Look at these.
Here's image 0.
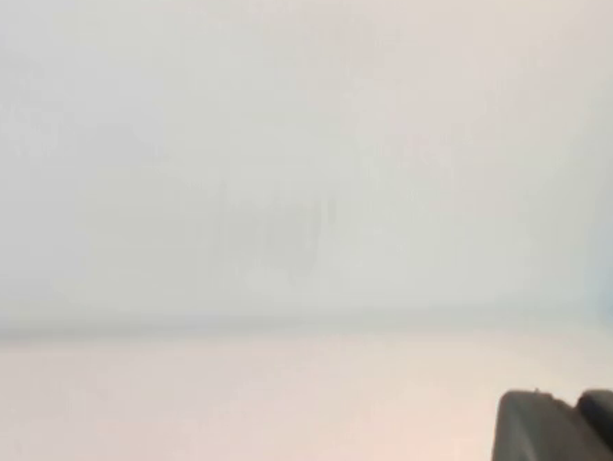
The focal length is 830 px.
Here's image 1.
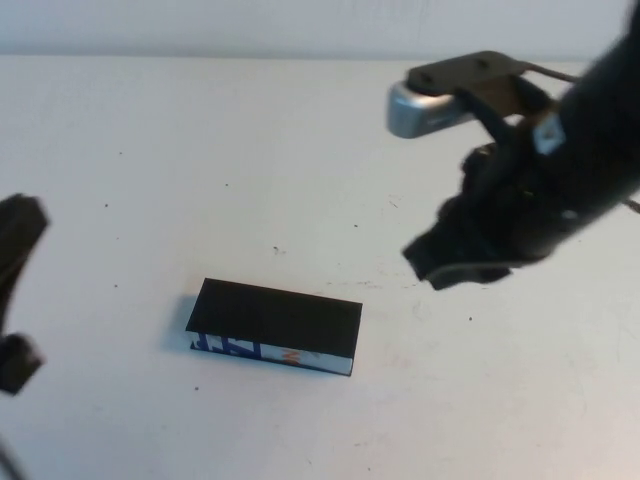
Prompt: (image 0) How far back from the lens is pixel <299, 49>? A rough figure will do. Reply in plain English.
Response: Maybe 68 cm.

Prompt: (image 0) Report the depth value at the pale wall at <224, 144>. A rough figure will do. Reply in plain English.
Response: Maybe 69 cm.

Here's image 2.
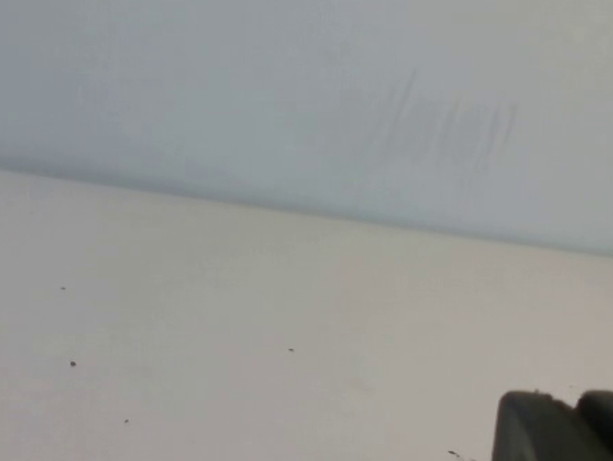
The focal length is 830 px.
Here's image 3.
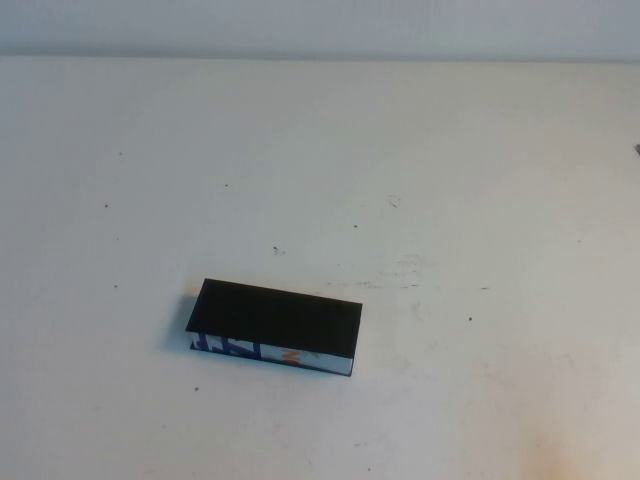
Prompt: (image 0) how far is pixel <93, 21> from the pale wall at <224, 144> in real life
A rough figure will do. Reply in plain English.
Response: ~14 cm

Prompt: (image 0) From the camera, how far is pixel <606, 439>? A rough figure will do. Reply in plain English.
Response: Approximately 10 cm.

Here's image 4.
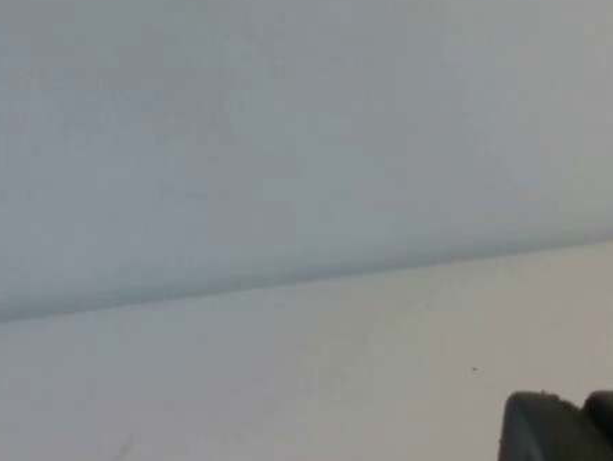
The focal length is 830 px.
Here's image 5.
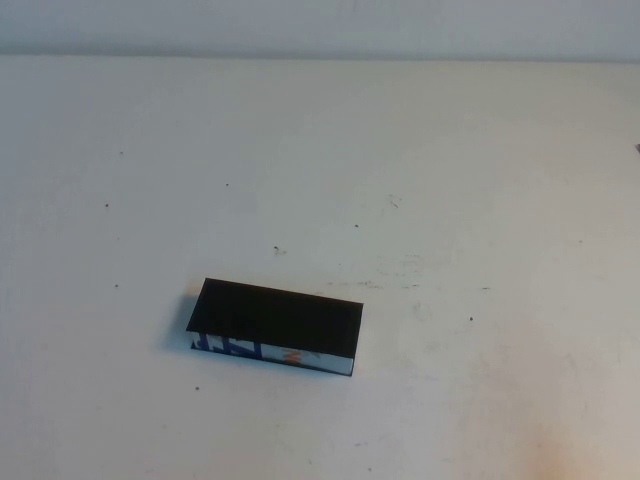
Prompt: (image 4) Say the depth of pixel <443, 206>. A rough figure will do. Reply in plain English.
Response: Approximately 73 cm.

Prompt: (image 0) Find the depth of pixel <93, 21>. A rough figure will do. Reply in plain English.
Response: Somewhere near 62 cm.

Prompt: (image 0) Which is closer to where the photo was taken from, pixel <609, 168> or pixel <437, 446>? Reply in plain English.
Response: Should be pixel <437, 446>.

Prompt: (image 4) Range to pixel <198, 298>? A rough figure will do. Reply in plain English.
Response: It's roughly 75 cm from the lens.

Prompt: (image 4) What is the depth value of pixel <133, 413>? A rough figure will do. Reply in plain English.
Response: Close to 57 cm.

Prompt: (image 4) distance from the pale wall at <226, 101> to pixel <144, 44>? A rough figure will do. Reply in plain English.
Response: I get 8 cm.

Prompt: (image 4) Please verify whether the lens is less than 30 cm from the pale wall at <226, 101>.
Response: Nope

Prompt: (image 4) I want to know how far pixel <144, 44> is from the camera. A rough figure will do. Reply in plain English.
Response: It's roughly 66 cm from the lens.

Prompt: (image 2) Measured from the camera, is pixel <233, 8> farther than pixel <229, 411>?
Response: Yep

